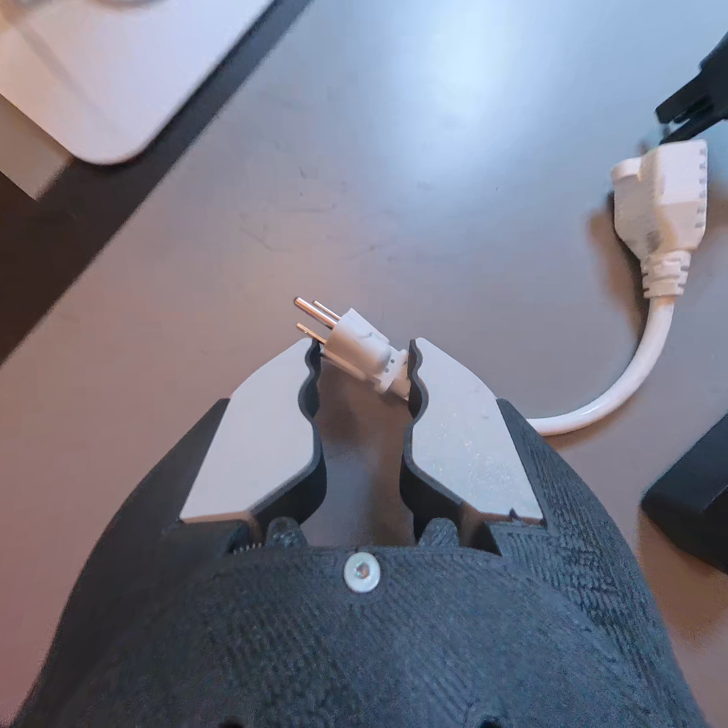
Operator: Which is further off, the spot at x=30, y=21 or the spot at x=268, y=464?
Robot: The spot at x=30, y=21.
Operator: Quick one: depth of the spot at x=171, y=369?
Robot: 160 mm.
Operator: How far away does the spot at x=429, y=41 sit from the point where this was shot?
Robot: 164 mm.
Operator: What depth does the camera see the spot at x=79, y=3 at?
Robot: 166 mm.
